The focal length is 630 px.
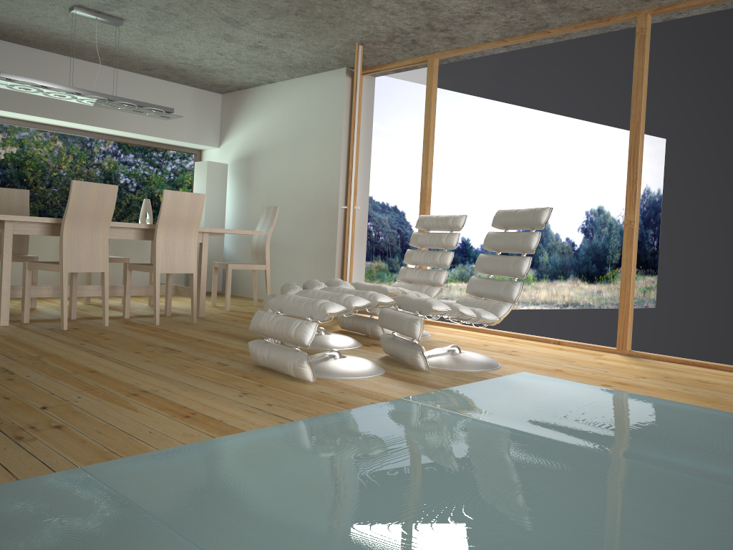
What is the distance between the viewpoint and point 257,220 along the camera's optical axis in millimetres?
7300

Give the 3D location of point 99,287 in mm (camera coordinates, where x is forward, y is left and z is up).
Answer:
(5238, 2201, -261)

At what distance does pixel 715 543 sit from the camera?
1561 mm

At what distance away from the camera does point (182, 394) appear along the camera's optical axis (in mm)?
2740

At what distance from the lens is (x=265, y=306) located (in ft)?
13.4

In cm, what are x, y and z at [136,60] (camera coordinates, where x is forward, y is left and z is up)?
(652, 237, 201)

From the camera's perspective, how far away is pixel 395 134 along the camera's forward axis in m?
21.8

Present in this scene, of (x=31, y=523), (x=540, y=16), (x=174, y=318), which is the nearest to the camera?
(x=31, y=523)

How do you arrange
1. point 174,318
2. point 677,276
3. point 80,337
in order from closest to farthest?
point 80,337 < point 677,276 < point 174,318

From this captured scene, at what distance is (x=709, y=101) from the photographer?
420 cm

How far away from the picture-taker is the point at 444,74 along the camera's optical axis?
570 centimetres

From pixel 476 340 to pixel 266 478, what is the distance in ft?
10.6

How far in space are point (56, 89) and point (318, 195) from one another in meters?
2.62

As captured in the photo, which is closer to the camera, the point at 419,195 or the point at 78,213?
the point at 78,213

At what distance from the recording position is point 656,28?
14.6ft

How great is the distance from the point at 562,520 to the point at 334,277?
15.9ft

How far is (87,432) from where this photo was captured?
85.0 inches

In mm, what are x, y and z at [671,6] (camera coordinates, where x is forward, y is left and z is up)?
(4356, -2096, 1715)

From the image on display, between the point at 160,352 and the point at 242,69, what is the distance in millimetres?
3887

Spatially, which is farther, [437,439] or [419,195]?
[419,195]

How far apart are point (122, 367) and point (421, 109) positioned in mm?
20229

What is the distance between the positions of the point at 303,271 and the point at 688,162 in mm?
3837
